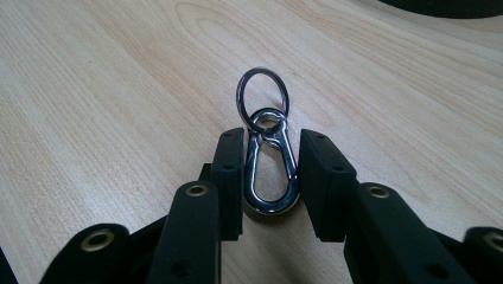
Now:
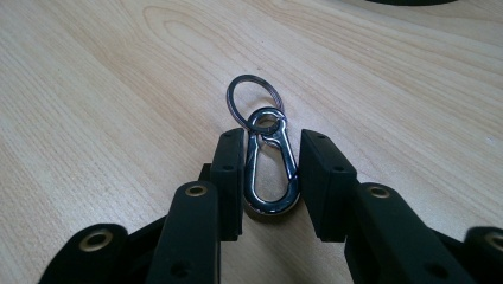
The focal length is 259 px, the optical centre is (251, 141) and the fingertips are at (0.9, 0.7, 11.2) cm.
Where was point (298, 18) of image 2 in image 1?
[334, 24]
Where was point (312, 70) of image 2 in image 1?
[349, 79]
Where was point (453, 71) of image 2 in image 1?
[495, 89]
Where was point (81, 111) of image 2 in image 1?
[112, 106]
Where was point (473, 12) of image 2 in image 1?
out of view
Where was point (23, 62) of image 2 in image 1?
[54, 51]
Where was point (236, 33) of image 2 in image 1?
[271, 36]
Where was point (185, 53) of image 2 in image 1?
[219, 53]
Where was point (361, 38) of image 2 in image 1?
[399, 49]
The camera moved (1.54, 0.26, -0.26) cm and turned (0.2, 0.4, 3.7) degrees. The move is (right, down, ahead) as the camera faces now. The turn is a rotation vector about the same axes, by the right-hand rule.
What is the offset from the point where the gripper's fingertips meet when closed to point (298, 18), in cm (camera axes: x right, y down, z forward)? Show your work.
Same point in image 1: (334, 24)
Lens distortion: small
Without the rotation = (334, 24) rotated by (-0.2, -0.4, -3.7) degrees = (324, 20)
Parallax in x = 324 - 298 = 26 px
Pixels from centre = 324 - 251 = 73 px
Depth = (focal length * move right - pixels from centre * move ahead) / parallax = (259 * 1.54 - 73 * (-0.26)) / 26 = (398.86 - (-18.98)) / 26 = 417.84 / 26 = 16.1 cm
Right of the camera ~ 3.0 cm
Down from the camera ~ -7.8 cm
Offset = (right, down, depth) - fingertips = (3.0, -7.8, 16.1) - (0.9, 0.7, 11.2) = (2.1, -8.5, 4.9) cm
Between the fingers? no
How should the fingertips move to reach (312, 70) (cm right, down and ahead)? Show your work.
Same point in image 1: (349, 79)
Lens distortion: small
Without the rotation = (349, 79) rotated by (-0.2, -0.4, -3.7) degrees = (343, 74)
Parallax in x = 343 - 312 = 31 px
Pixels from centre = 343 - 251 = 92 px
Depth = (focal length * move right - pixels from centre * move ahead) / parallax = (259 * 1.54 - 92 * (-0.26)) / 31 = (398.86 - (-23.92)) / 31 = 422.78 / 31 = 13.6 cm
Right of the camera = (x - centre x) * depth / focal length = (312 - 251) * 13.6 / 259 = 3.2 cm
Down from the camera = (y - centre y) * depth / focal length = (70 - 141) * 13.6 / 259 = -3.7 cm
Offset = (right, down, depth) - fingertips = (3.2, -3.7, 13.6) - (0.9, 0.7, 11.2) = (2.3, -4.4, 2.4) cm
Between the fingers? no
